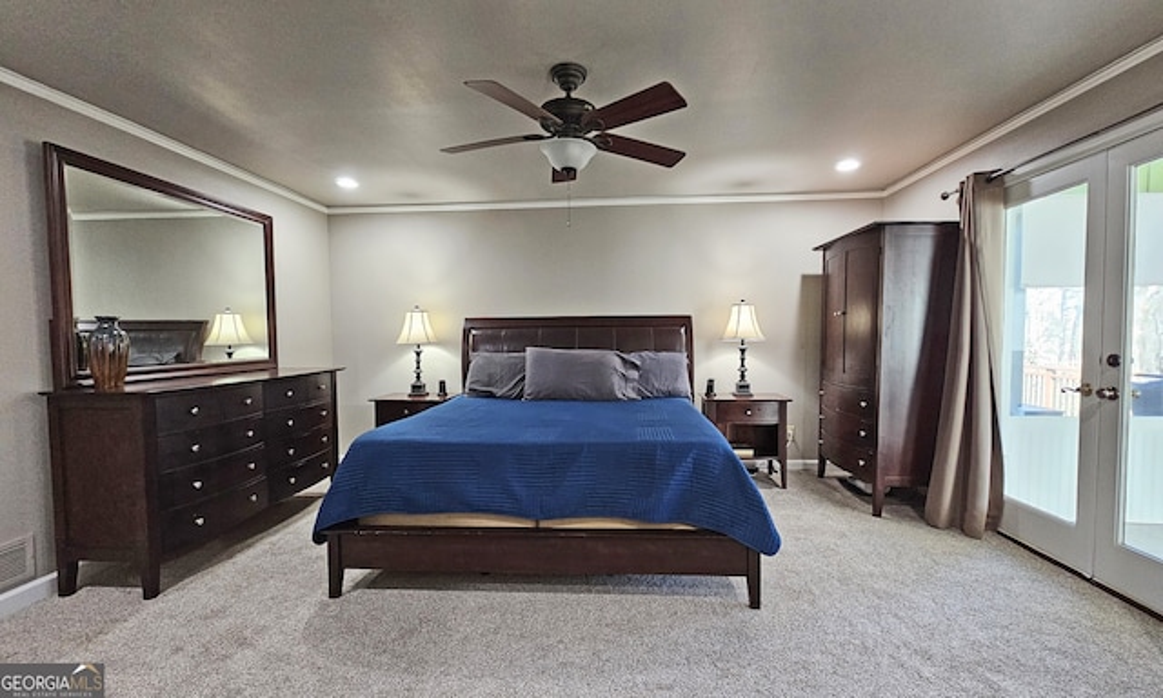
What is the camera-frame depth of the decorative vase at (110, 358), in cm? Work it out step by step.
Edges: (111, 316), (104, 391)
True size across the line of sight ≈ 37.7 cm
Size in pixels = √((111 − 104)² + (391 − 316)²) = 75 px
Focal length ≈ 510 px
Depth = focal length × true size ÷ size in pixels = 510 × 37.7 ÷ 75 = 256.4 cm
